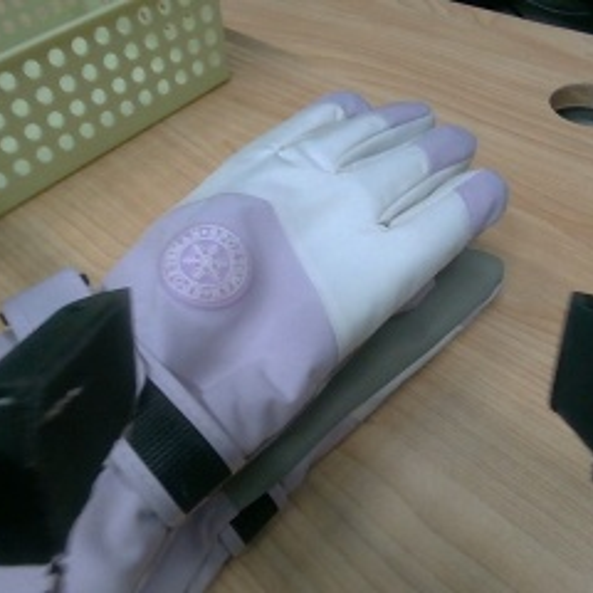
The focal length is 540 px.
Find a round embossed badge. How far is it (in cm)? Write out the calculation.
Position in the image: (206, 263)
Edge pixels: (161, 265), (248, 265)
Apparent span = 248 - 161 = 87 px
True span ≈ 2.8 cm
Distance from the camera = focal length × true span / apparent span = 540 × 2.8 / 87 = 17.4 cm
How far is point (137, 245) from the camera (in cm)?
18.8
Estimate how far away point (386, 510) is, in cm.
19.1
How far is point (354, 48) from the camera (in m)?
0.40
